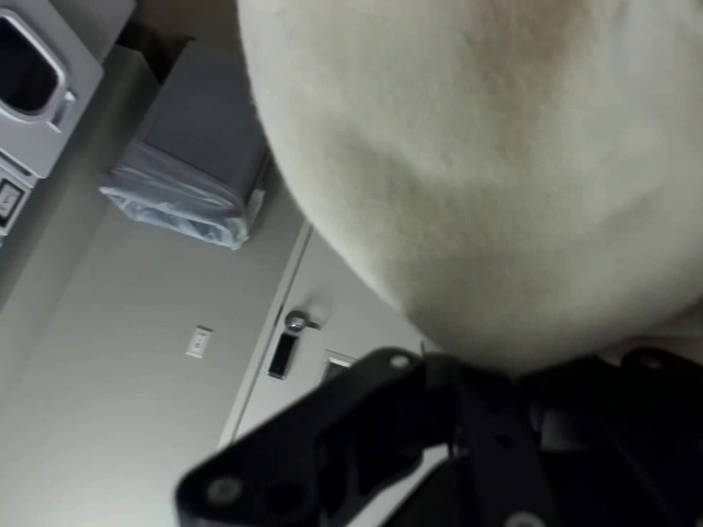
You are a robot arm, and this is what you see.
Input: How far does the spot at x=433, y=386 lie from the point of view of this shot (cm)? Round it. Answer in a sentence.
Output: Looking through the camera, the spot at x=433, y=386 is about 12 cm away.
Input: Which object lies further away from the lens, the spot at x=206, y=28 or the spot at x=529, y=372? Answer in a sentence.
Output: In terms of distance to the camera, between the spot at x=206, y=28 and the spot at x=529, y=372 the larger belongs to the spot at x=206, y=28.
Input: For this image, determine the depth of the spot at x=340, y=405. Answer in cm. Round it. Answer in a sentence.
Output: Seen from the camera, the spot at x=340, y=405 lies at a depth of 10 cm.
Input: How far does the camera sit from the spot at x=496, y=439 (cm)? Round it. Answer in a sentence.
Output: Measured from the camera, the spot at x=496, y=439 is 9 cm away.
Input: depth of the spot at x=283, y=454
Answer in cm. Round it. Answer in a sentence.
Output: The spot at x=283, y=454 is at a depth of 9 cm.
